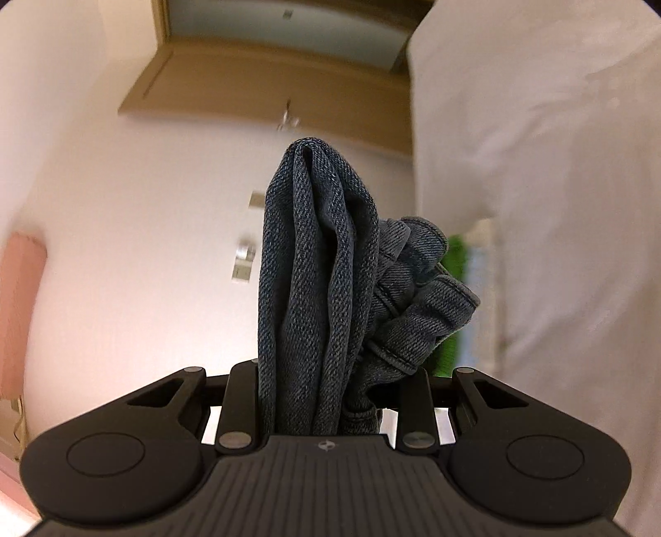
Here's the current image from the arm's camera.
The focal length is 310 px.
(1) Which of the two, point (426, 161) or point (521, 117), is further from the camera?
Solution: Point (426, 161).
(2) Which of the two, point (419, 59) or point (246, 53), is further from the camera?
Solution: Point (246, 53).
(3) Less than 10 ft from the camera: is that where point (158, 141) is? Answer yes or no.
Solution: Yes.
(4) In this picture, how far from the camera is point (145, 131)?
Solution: 5 ft.
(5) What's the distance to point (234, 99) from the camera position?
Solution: 5 ft.
